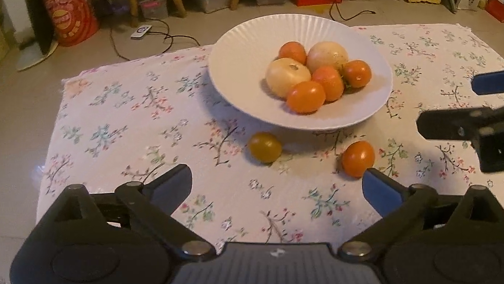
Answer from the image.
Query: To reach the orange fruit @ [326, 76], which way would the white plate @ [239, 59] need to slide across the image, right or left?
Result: right
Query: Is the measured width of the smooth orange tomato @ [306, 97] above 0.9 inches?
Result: Yes
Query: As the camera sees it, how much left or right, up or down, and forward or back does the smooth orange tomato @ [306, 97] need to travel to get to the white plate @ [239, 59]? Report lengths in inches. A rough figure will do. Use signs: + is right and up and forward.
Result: (-3, +2, +2)
